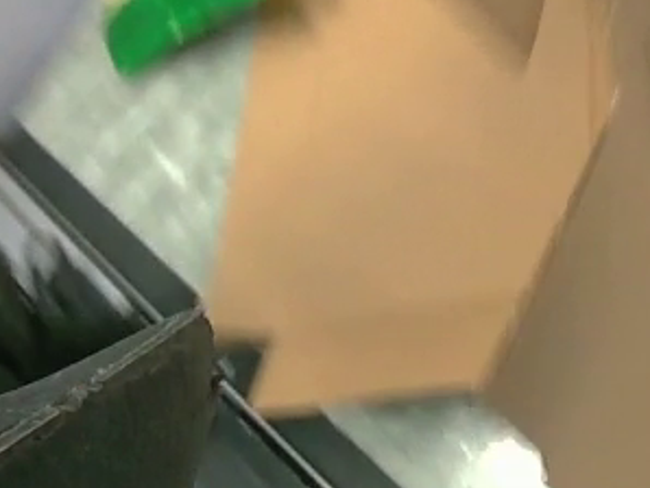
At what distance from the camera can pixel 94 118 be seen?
2.252ft

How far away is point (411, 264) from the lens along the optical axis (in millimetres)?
471

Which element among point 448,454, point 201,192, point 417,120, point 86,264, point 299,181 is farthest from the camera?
point 86,264

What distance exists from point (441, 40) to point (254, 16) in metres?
0.163

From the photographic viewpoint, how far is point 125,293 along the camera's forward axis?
606 millimetres

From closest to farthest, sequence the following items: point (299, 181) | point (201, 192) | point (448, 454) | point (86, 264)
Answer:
1. point (448, 454)
2. point (299, 181)
3. point (201, 192)
4. point (86, 264)

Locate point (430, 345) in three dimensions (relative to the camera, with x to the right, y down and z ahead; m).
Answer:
(0.055, 0.052, 0.439)

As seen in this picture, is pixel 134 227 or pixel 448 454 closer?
pixel 448 454

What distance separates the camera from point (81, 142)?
0.687 m

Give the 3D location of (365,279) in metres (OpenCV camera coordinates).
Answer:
(0.024, 0.020, 0.488)

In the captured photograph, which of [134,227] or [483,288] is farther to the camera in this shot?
[134,227]

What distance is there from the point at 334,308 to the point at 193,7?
22.3cm

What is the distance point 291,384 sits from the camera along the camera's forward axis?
1.574 feet

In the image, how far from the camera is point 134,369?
0.408 feet

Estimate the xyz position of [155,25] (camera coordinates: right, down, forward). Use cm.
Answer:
(-11.1, -14.7, 60.2)

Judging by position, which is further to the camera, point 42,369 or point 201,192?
point 201,192

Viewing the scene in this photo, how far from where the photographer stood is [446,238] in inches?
18.15

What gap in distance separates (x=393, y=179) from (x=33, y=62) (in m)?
0.418

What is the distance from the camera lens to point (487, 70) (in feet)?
1.558

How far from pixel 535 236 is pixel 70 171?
1.290 ft

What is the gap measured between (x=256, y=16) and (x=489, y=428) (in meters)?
0.338

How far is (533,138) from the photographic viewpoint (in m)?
0.444

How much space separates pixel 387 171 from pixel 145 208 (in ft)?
0.654
